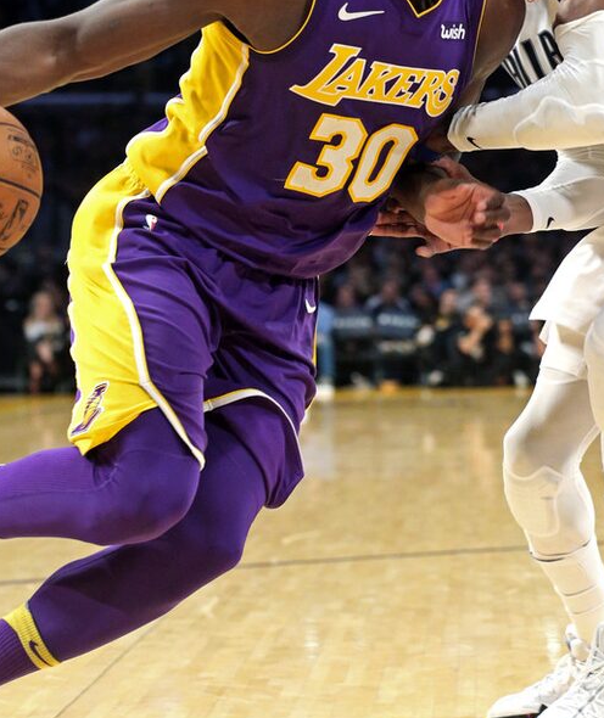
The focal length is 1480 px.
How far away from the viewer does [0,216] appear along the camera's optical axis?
9.26 ft

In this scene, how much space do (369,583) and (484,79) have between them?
95.7 inches

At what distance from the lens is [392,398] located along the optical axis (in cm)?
1556

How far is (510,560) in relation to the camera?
5680 mm

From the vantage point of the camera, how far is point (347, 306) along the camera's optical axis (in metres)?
17.0

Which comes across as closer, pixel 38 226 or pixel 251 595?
pixel 251 595

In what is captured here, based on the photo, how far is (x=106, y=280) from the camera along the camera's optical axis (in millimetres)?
2958

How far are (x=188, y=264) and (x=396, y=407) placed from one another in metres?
11.3

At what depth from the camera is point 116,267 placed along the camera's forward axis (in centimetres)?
298

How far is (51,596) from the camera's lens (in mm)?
2928

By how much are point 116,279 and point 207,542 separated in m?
0.55

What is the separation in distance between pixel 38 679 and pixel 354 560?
2042 mm

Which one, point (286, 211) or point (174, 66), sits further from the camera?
point (174, 66)

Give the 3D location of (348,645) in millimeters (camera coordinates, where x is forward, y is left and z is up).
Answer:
(4333, -134, -822)

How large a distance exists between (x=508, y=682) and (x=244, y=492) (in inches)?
50.3

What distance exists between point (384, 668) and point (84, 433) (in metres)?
1.55

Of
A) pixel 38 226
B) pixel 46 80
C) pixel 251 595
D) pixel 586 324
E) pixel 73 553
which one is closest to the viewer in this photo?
pixel 46 80

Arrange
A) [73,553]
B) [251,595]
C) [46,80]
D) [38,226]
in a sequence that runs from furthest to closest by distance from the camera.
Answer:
[38,226] > [73,553] > [251,595] > [46,80]

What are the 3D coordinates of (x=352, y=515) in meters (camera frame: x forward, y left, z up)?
(7.06, -0.24, -0.74)

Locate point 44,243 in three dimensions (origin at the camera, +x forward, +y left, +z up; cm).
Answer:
(1954, 341, 152)

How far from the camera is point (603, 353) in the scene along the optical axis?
3.08 metres

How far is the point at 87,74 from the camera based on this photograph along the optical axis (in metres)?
2.80
